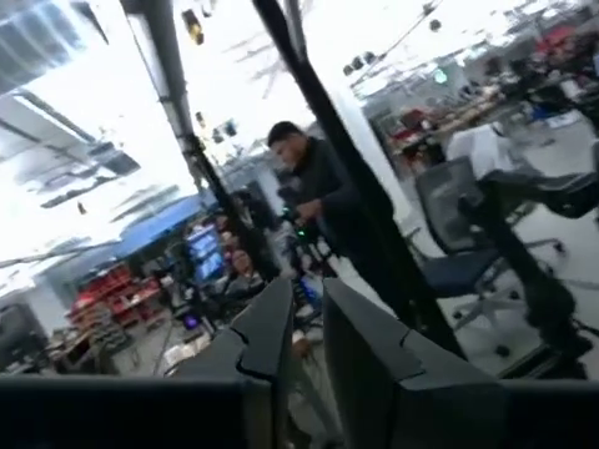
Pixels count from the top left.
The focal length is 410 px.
d_depth(the surface at x=513, y=89, the surface at x=569, y=257) (m):
2.11
the surface at x=95, y=344 observed depth (m):
4.93
the surface at x=11, y=311 camera depth (m):
4.77
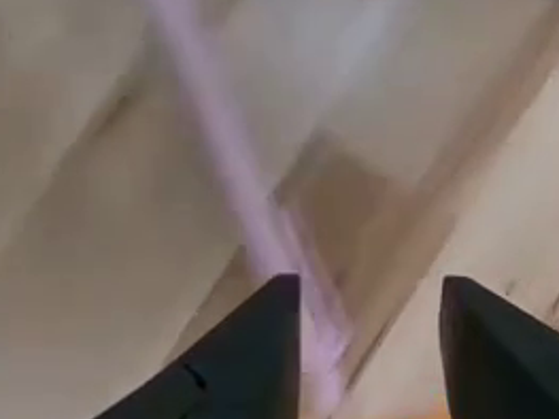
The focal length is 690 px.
the surface at x=332, y=166 observed depth (m):
0.16
the surface at x=113, y=181 camera depth (m):
0.15
